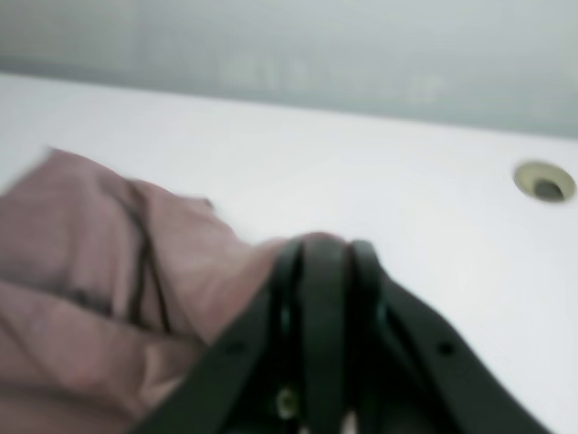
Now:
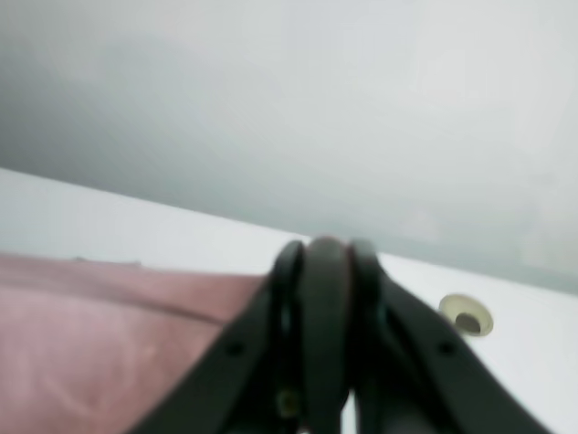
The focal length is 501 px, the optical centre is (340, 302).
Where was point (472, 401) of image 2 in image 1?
on the gripper
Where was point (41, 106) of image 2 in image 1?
[55, 5]
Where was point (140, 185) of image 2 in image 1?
[171, 85]
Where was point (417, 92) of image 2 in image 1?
out of view
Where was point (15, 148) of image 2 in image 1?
[38, 60]
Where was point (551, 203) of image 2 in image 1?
out of view
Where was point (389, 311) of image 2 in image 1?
on the gripper
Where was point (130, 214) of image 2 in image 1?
[164, 111]
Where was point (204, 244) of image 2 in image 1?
[247, 134]
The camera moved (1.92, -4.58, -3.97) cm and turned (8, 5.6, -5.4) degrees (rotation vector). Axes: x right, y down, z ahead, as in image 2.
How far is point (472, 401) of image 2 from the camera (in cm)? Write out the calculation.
Same point in image 1: it moves with the camera, so can't triangulate
Estimated depth ≈ 7.1 cm
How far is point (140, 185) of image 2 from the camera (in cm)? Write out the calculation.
Same point in image 1: (171, 85)
Lens distortion: small
Without the rotation = (171, 85) rotated by (-8, -5.6, 5.4) degrees = (143, 141)
Shift in y = 141 - 185 = -44 px
Pixels from centre = 141 - 302 = -161 px
Depth = (focal length · move down - pixels from centre · move ahead) / shift = (501 · (-4.58) - (-161) · (-3.97)) / (-44) = (-2294.58 - 639.17) / (-44) = -2933.75 / (-44) = 66.7 cm
